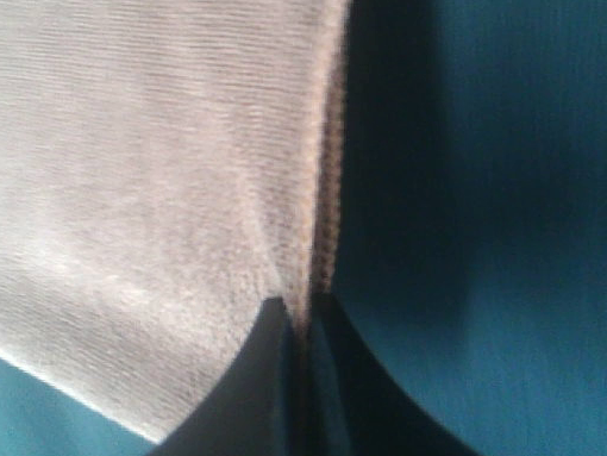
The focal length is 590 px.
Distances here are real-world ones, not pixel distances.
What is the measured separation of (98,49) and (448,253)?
0.309 ft

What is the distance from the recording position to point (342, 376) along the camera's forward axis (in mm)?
87

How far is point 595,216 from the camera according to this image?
106mm

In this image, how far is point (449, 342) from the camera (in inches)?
5.03

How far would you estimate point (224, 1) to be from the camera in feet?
0.406

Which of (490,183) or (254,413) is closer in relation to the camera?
(254,413)

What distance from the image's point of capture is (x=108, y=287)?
159 millimetres

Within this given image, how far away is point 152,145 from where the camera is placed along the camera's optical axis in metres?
0.142

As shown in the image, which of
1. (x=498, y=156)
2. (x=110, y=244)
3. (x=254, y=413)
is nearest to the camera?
(x=254, y=413)

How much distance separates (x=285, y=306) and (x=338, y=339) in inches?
0.66

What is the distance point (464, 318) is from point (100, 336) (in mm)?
96

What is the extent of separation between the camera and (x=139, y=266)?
15.3 centimetres

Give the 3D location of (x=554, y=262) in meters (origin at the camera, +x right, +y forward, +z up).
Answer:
(0.046, 0.112, -0.006)

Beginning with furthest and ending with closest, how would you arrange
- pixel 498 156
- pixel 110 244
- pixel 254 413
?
1. pixel 110 244
2. pixel 498 156
3. pixel 254 413

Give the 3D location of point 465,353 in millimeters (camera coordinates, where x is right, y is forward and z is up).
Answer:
(34, 127, -26)

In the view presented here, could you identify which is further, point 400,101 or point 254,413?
point 400,101

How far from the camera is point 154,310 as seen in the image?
0.153 metres

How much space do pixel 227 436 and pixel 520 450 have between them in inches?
3.21

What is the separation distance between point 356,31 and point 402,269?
5.0cm

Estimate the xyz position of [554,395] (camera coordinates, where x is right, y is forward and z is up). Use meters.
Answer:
(0.049, 0.122, -0.033)

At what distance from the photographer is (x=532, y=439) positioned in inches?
5.01

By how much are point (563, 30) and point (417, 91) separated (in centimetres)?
2.6

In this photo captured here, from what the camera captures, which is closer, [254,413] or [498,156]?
[254,413]
